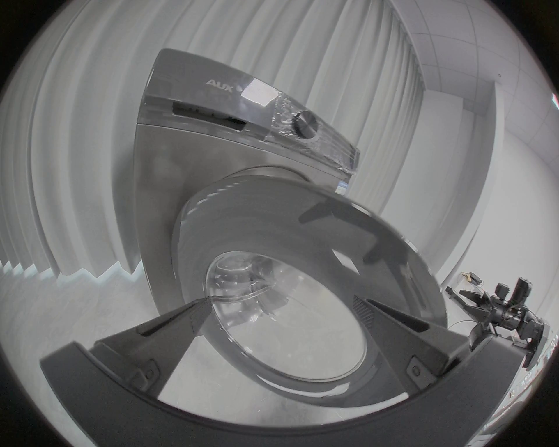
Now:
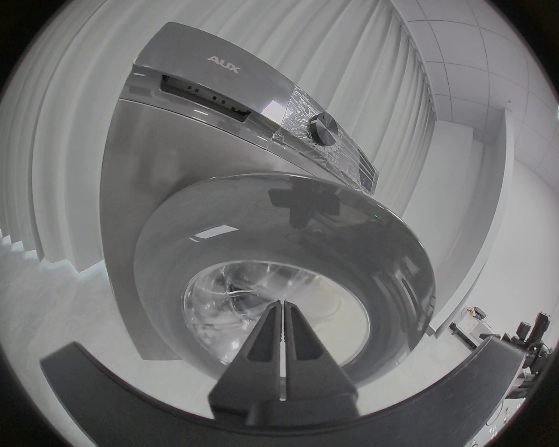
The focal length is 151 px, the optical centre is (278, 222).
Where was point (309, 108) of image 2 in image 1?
[292, 109]
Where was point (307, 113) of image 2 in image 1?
[290, 114]
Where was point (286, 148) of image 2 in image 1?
[275, 145]
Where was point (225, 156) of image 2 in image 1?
[228, 159]
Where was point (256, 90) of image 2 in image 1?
[247, 102]
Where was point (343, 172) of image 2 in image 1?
[325, 156]
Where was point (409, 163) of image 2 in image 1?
[398, 133]
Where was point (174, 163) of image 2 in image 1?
[190, 170]
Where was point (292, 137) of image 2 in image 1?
[279, 136]
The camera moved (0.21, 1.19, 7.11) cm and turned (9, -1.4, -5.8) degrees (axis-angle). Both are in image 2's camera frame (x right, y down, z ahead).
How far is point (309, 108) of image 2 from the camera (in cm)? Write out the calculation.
Match in image 1: (292, 109)
Lens distortion: too large to triangulate
Depth by eye ≈ 21.0 cm
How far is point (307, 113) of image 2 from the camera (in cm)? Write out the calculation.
Match in image 1: (290, 114)
Lens distortion: too large to triangulate
Depth by eye ≈ 21.0 cm
